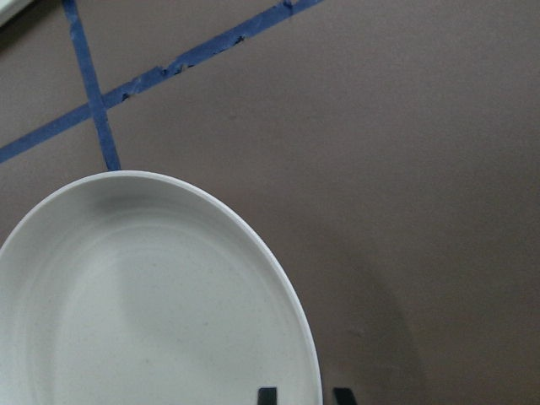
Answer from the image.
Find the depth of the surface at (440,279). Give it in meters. 0.175
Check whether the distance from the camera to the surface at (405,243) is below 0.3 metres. Yes.
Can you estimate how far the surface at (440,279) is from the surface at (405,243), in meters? 0.022
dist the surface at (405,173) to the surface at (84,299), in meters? 0.191
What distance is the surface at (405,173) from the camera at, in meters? 0.181
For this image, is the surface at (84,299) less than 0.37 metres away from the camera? Yes.
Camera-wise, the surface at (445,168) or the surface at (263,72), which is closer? surface at (445,168)
